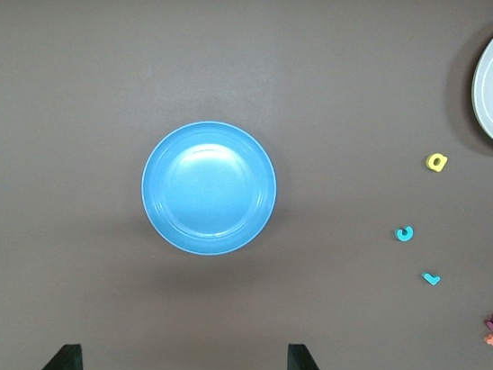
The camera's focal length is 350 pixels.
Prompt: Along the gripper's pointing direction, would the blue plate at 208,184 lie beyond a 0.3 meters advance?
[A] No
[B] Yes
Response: [B]

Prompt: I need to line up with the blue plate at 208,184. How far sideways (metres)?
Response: 0.010 meters right

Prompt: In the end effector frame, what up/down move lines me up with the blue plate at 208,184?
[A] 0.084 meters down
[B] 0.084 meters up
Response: [B]

